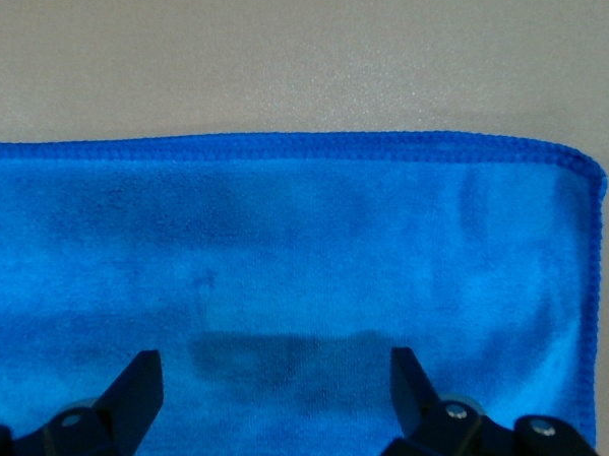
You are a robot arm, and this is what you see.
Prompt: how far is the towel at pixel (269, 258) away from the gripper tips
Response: 1.7in

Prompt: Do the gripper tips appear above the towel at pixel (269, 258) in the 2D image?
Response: no

